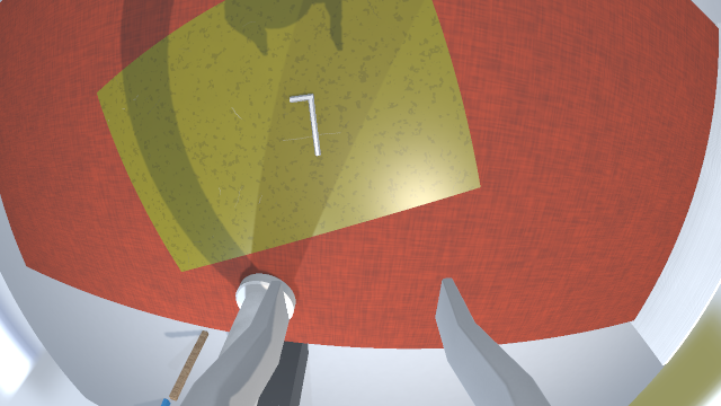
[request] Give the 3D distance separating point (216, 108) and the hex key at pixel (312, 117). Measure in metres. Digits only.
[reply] 0.119
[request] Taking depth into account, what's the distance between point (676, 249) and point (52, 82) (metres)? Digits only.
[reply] 1.238
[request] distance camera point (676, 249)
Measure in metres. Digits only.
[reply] 0.380
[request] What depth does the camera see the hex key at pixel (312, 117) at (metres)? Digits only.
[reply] 0.313
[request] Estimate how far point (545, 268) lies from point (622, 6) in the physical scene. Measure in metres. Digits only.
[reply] 0.415
